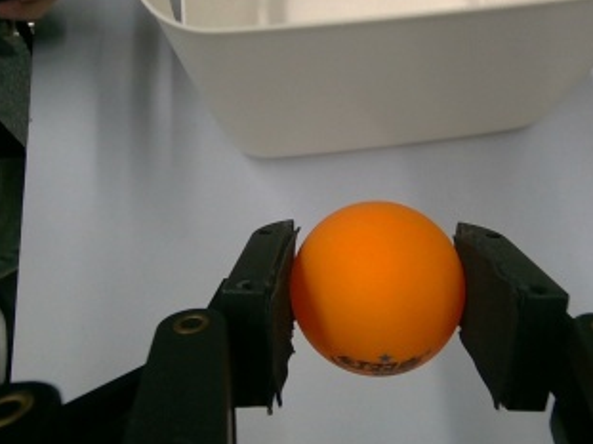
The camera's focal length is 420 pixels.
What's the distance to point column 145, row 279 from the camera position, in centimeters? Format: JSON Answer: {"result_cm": 29.9}
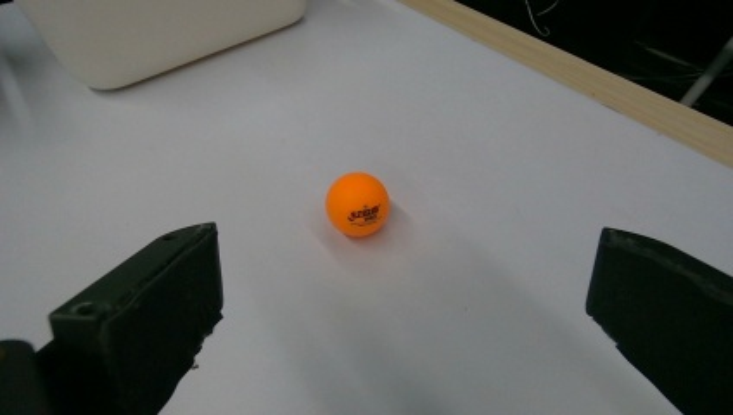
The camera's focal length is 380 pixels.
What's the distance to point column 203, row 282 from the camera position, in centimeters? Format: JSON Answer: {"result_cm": 6.8}
